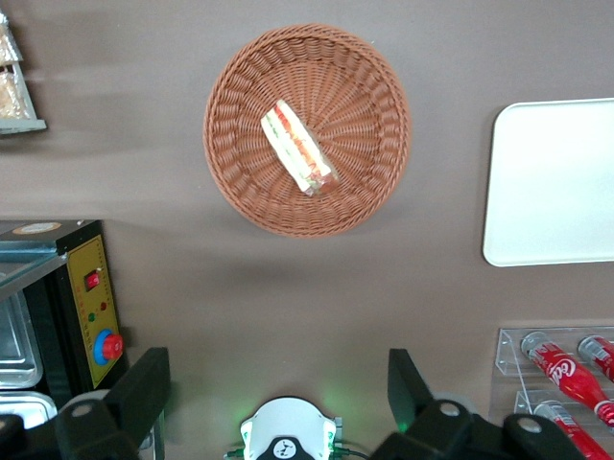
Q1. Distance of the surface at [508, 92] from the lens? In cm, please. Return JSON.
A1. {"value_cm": 55.8}

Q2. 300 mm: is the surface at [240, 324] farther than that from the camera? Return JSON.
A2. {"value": true}

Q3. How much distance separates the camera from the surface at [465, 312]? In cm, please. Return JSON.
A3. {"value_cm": 67.1}

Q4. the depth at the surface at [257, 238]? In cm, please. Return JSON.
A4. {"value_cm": 62.8}

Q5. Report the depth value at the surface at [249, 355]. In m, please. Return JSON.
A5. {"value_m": 0.698}

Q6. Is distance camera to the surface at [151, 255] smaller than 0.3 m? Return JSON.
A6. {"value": false}

